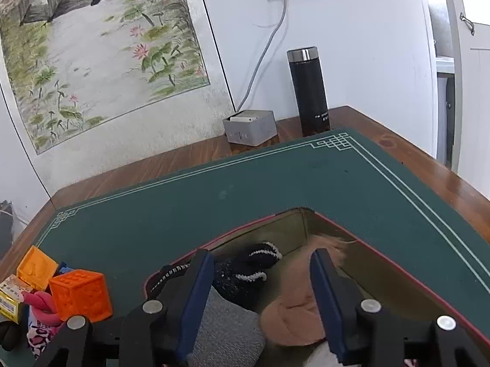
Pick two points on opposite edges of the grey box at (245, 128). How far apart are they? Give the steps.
True size: about 12.4 cm
Edges: (225, 133), (275, 122)
Size in pixels = sqrt((275 - 225)^2 + (133 - 122)^2) = 51 px
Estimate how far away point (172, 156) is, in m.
0.671
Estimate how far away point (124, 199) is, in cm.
51.2
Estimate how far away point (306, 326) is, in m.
0.157
